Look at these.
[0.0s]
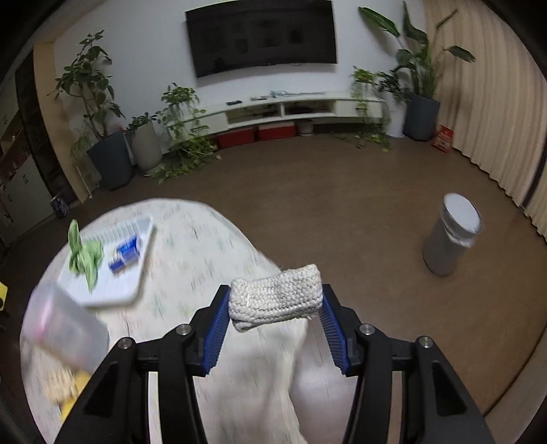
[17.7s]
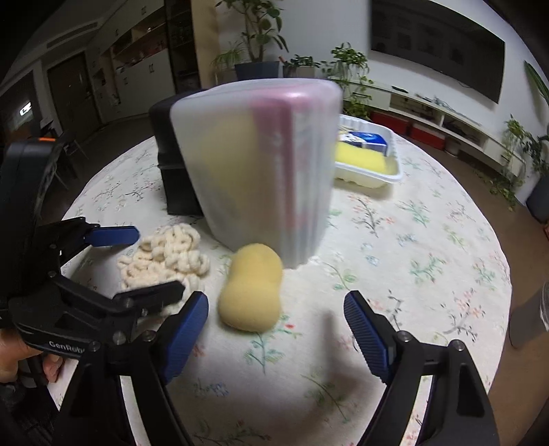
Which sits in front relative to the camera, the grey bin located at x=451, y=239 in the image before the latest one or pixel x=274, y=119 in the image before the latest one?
The grey bin located at x=451, y=239 in the image before the latest one.
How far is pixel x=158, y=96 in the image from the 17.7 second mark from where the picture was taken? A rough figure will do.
About 2113 mm.
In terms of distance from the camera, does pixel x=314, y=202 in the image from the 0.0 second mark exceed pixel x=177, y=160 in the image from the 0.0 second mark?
No.
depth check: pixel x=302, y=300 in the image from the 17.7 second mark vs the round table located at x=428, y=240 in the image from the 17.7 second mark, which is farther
The round table located at x=428, y=240 in the image from the 17.7 second mark.
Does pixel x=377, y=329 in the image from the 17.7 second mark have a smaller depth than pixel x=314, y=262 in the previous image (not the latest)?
Yes.
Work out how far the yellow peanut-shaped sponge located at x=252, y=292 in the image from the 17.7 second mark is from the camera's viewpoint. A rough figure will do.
About 115 mm.
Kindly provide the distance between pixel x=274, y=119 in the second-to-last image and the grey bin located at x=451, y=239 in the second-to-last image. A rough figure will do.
About 1637 mm.
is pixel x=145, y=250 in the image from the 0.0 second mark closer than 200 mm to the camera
No.
